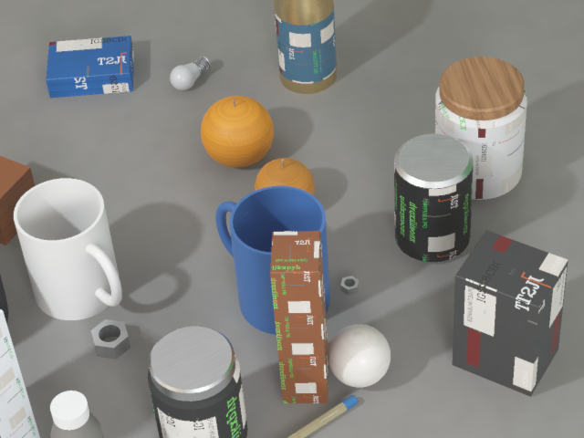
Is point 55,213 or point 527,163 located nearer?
point 55,213

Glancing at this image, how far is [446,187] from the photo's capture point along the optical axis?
1.406m

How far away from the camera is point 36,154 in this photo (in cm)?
162.4

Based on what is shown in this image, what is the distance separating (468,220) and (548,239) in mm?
91

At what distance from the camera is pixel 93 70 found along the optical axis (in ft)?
5.489

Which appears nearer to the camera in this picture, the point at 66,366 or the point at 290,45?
the point at 66,366

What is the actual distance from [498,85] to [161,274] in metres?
0.376

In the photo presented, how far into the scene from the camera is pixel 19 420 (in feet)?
4.269

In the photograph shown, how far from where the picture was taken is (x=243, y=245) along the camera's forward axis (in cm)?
136.1

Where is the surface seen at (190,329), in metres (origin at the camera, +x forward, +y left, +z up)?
(1.296, 0.087, -0.094)

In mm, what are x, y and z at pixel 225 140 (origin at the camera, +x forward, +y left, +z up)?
(1545, 67, 79)

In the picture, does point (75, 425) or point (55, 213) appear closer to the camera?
point (75, 425)

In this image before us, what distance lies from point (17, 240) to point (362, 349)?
1.316 ft

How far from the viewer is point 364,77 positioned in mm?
1682

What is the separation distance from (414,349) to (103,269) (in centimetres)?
29.6

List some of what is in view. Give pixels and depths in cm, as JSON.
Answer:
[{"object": "box", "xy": [90, 67], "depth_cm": 167.8}, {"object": "nut", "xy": [109, 331], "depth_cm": 143.5}]

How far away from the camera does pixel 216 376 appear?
125.9cm

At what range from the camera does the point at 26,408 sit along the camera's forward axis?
1303 mm
